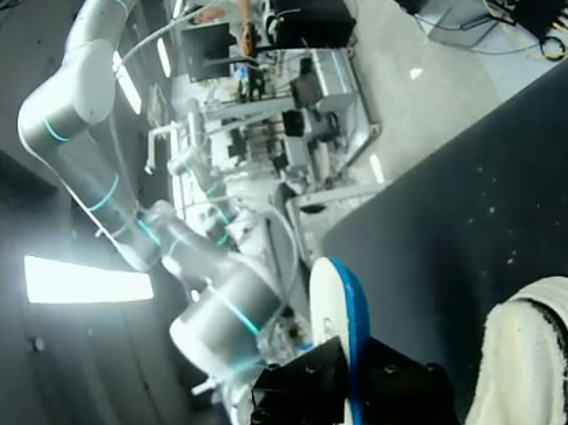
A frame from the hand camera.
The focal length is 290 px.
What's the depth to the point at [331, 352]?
0.097 meters
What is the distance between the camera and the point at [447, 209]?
0.231 meters
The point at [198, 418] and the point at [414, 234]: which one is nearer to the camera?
The point at [414, 234]
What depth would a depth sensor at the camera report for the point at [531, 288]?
0.124 meters
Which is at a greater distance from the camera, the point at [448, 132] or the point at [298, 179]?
The point at [298, 179]
